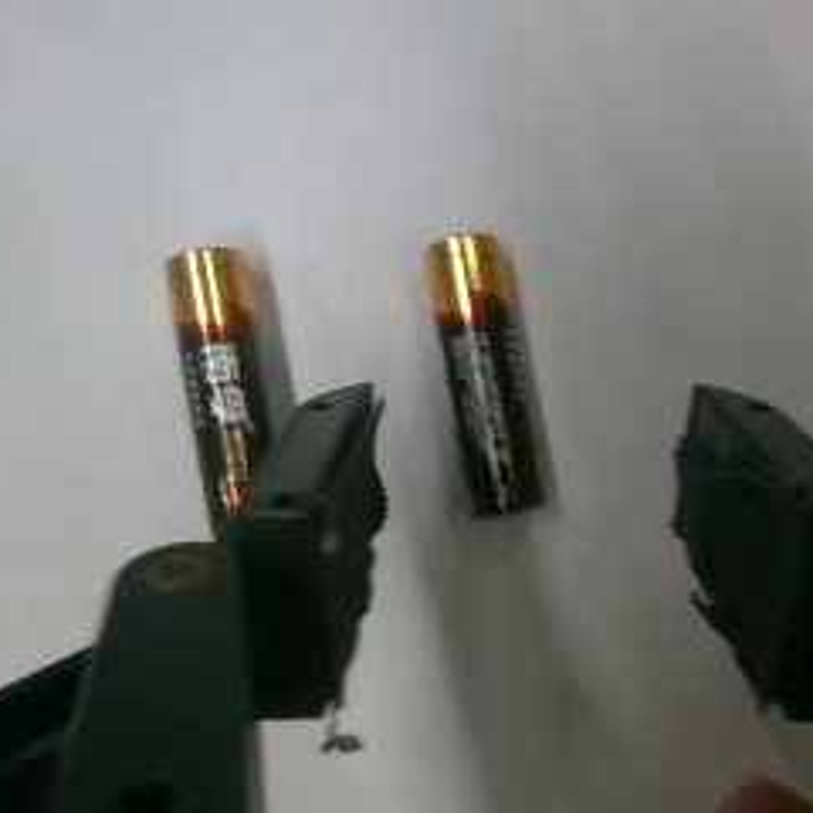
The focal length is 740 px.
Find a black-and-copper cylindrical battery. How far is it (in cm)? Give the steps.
Location: (465, 265)
Opposite edges: (460, 234), (511, 511)
Apparent span = √((511 - 460)² + (511 - 234)²) = 282 px
Physical span ≈ 5.0 cm
Distance from the camera = focal length × physical span / apparent span = 740 × 5.0 / 282 = 13.1 cm
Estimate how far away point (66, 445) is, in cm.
13.6
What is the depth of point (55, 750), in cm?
6.2
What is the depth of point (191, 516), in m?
0.136
